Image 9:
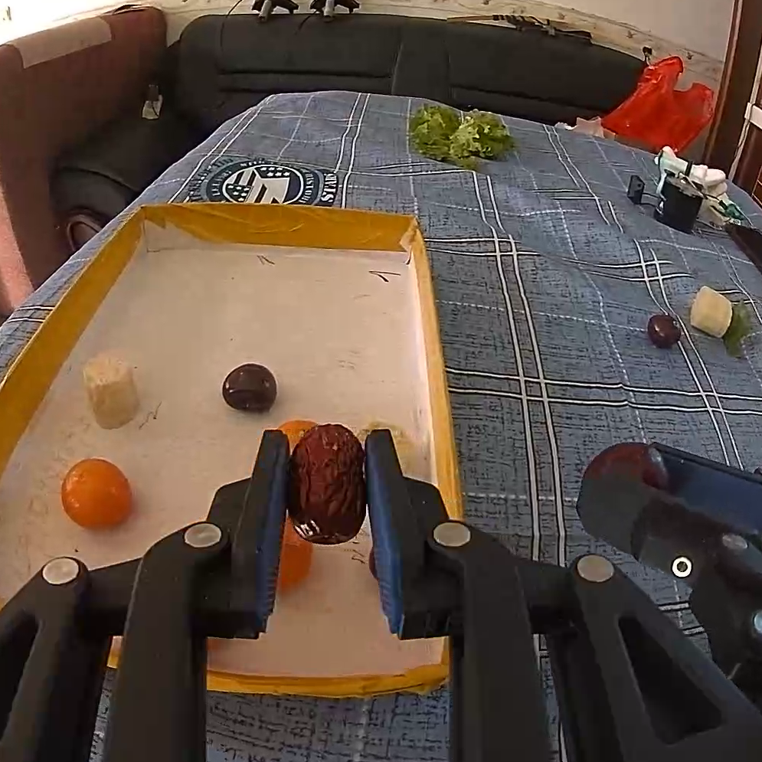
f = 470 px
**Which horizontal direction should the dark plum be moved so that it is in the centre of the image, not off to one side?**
Right.

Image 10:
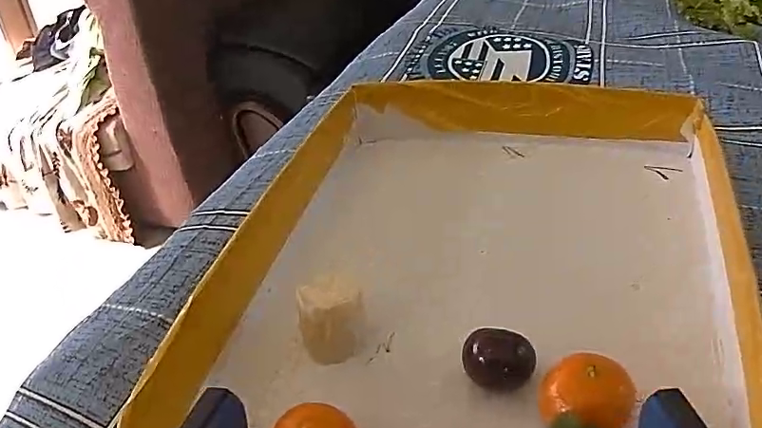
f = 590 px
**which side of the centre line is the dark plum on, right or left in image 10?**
Right.

